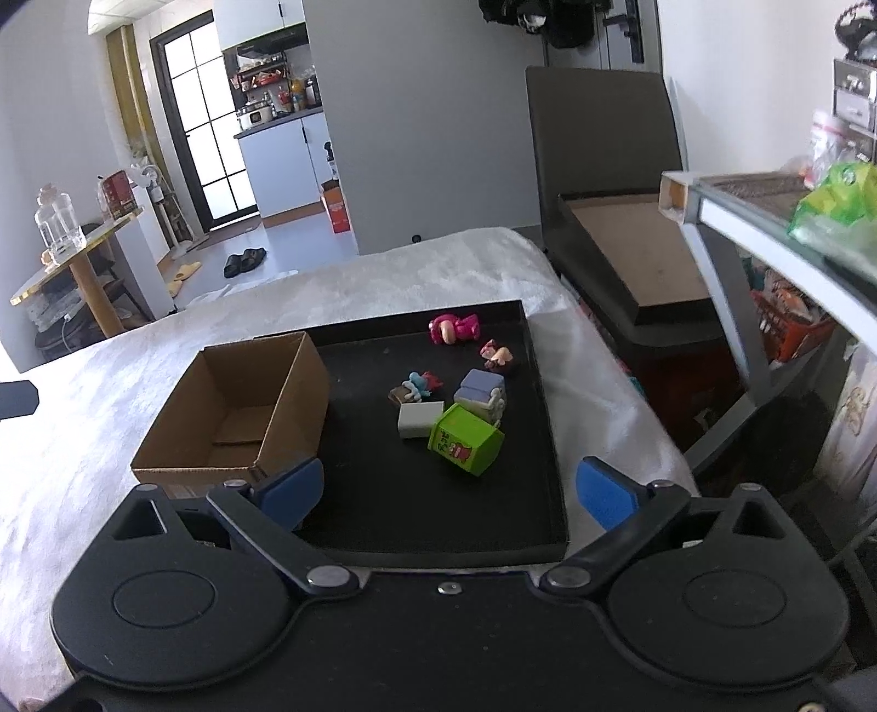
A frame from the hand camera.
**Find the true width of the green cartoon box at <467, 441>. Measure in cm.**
around 6.1 centimetres

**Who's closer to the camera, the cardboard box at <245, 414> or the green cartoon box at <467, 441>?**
the green cartoon box

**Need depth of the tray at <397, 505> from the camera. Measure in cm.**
around 33.9 centimetres

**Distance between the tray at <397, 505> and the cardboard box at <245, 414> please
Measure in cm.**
around 23.5 centimetres

